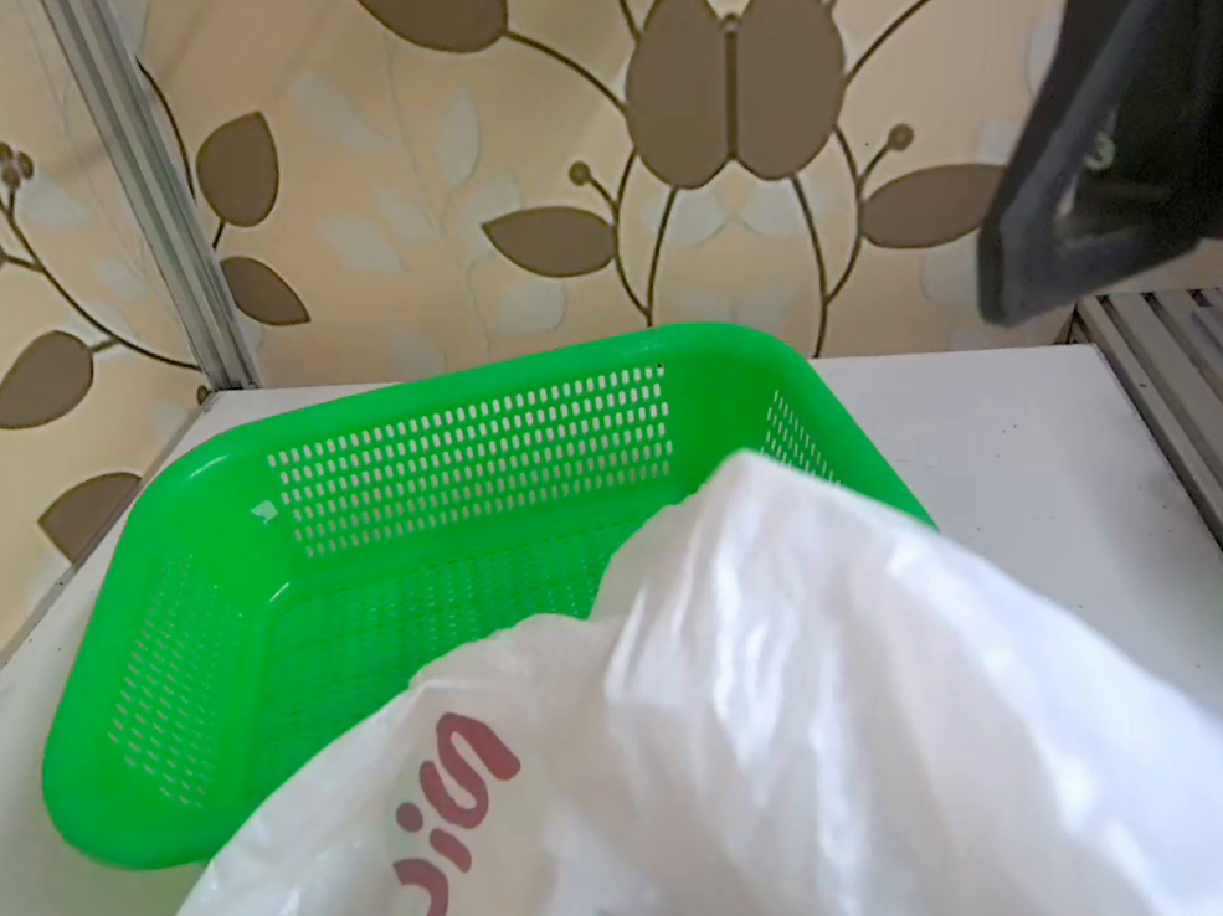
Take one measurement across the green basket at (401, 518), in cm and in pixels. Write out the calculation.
True size ≈ 39.1 cm
Edges: (54, 721), (809, 366)
Apparent size = √((809 − 54)² + (721 − 366)²) = 834 px
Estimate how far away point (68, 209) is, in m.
0.622
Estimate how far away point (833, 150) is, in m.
0.599
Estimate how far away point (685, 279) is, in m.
0.677
